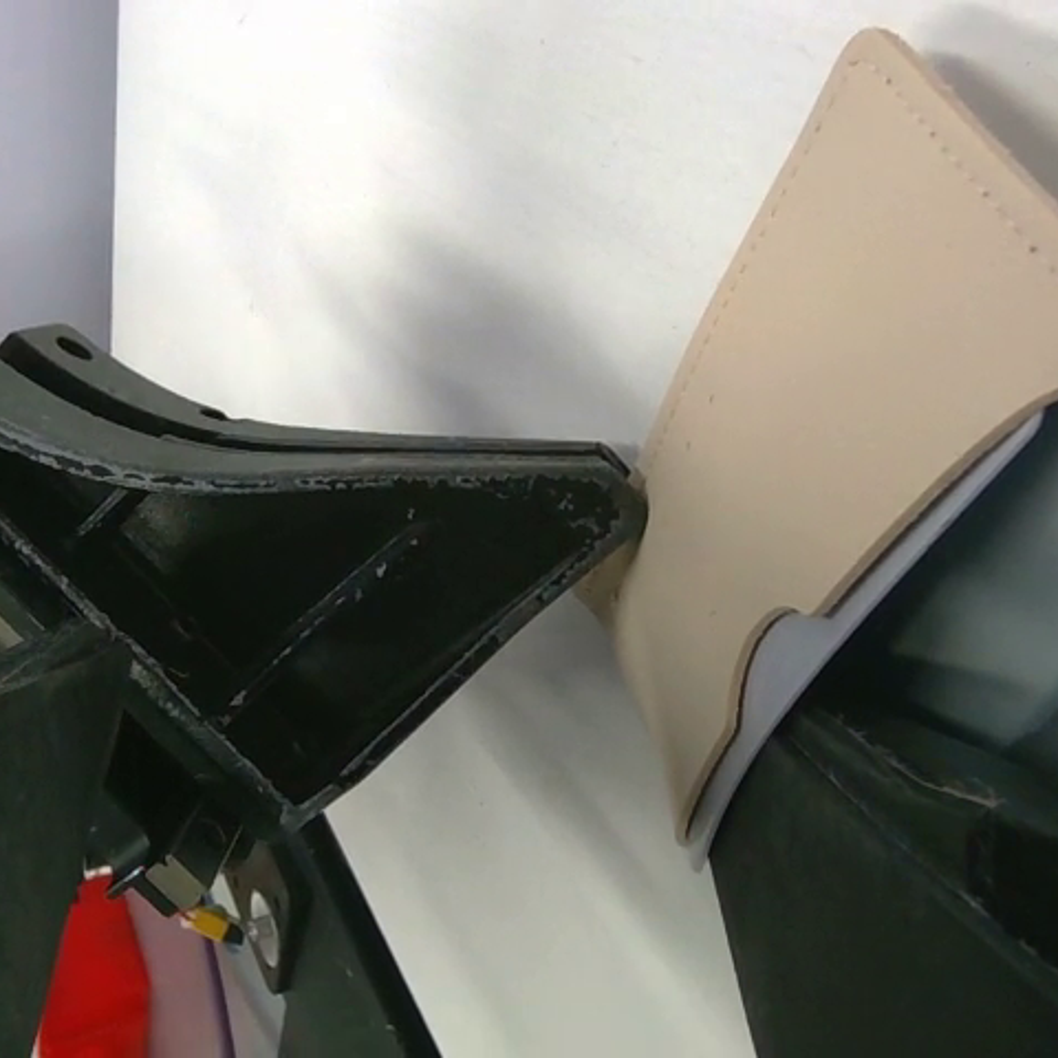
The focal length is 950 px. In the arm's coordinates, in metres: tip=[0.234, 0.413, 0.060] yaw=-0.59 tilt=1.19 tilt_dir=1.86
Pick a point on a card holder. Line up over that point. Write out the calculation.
Card holder: pixel (849, 419)
Spot straight below the gripper: (640, 597)
Offset right in the picture ≈ 0.051 m
Offset up in the picture ≈ 0.039 m
Picture right, in the arm's axes = (cos(yaw), sin(yaw)) = (cos(-0.59), sin(-0.59)) = (0.831, -0.556)
Picture up, in the arm's axes = (-sin(yaw), cos(yaw)) = (0.556, 0.831)
Move = offset right × picture right + offset up × picture up = 0.051 × (0.831, -0.556) + 0.039 × (0.556, 0.831) = (0.064, 0.004) m
New position = tip + move = (0.234, 0.413) + (0.064, 0.004) = (0.298, 0.417) m
Distance to move = √(0.064² + 0.004²) = 0.064 m
Lined up already (within 0.02 m)? 0.064 ≥ 0.02, so no
